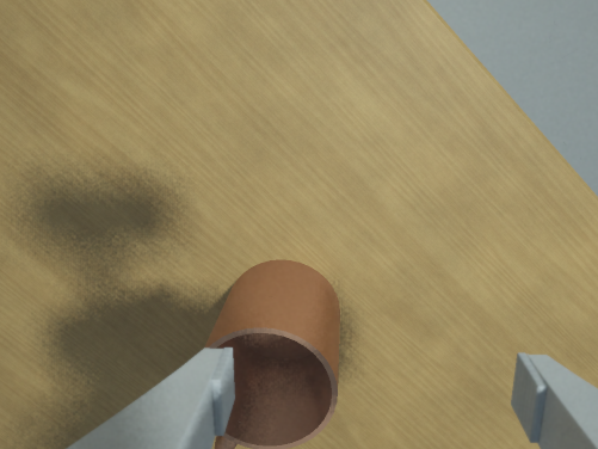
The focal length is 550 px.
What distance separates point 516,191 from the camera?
32.6 cm.
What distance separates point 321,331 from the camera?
29.2 cm.
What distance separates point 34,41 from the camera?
32.2 cm.
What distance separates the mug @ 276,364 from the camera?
36.8 cm.
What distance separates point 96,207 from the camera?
35.3 cm.
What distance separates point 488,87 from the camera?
30.8 cm.
